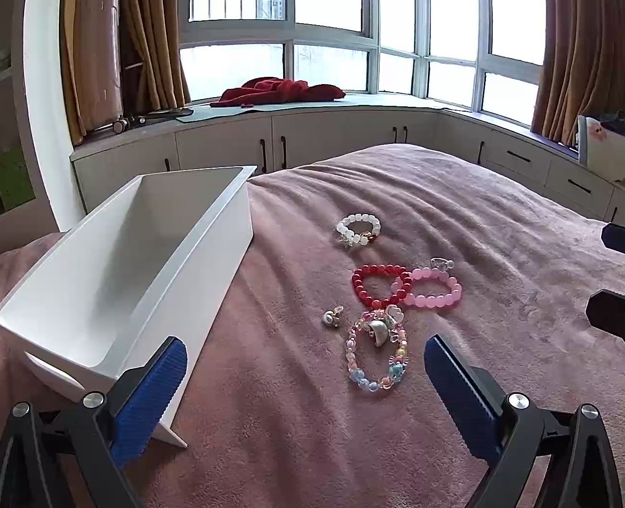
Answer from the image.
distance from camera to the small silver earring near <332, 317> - 27.1cm
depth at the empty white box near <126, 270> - 32.9cm
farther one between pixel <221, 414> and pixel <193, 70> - pixel <193, 70>
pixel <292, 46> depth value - 142.8cm
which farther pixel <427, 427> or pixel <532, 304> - pixel <532, 304>
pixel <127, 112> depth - 97.6cm
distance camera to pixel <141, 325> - 14.4cm
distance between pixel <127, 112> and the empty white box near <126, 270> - 104.7cm
